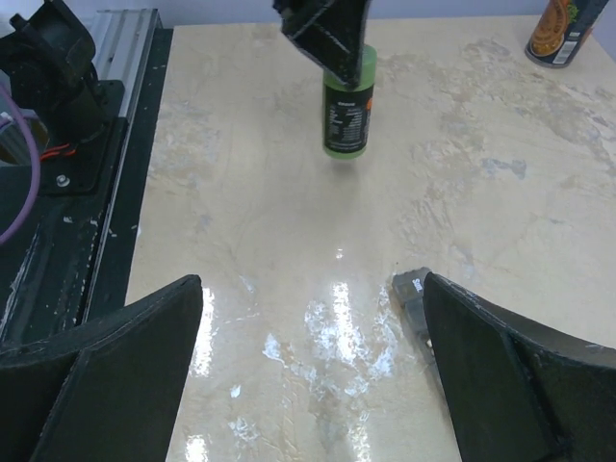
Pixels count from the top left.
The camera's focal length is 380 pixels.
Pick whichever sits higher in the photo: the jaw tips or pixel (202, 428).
the jaw tips
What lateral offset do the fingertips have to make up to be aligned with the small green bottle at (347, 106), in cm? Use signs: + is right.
+3.2
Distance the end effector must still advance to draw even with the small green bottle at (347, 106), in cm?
24.4
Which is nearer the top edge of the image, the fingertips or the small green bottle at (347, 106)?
the small green bottle at (347, 106)
